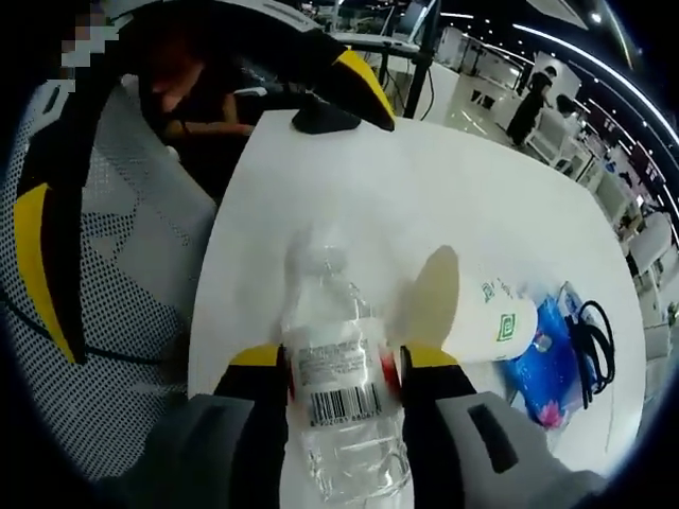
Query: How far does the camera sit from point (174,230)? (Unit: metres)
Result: 0.148 metres.
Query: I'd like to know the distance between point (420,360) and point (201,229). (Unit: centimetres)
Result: My estimate is 19.9 centimetres.
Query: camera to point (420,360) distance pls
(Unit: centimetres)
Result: Maybe 8.2 centimetres.
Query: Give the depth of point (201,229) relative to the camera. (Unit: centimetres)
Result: I'd say 17.6 centimetres.
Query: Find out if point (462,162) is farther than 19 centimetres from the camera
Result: yes
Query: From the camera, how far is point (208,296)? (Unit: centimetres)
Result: The camera is 14.4 centimetres from point (208,296).
